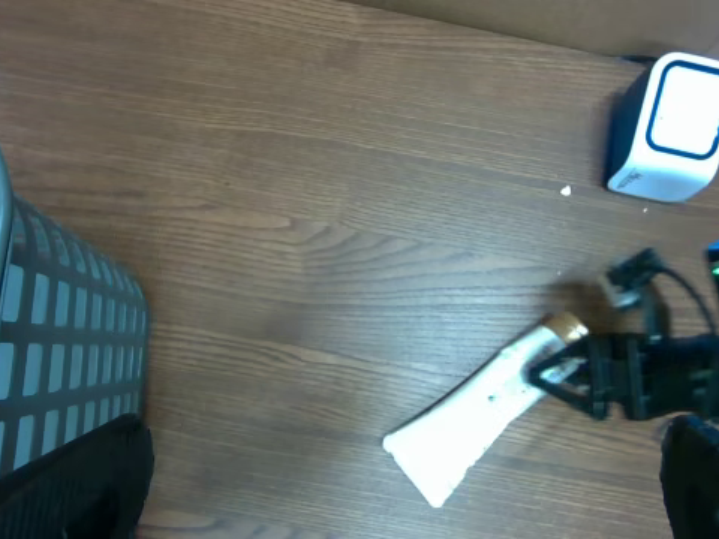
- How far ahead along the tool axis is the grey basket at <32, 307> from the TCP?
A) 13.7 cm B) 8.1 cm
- A) 13.7 cm
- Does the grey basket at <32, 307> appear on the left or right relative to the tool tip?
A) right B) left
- B) left
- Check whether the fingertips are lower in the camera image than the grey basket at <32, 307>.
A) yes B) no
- A) yes
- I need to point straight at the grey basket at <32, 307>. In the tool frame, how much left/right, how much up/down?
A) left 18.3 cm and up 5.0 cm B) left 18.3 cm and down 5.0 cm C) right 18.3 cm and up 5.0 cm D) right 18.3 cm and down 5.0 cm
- B) left 18.3 cm and down 5.0 cm
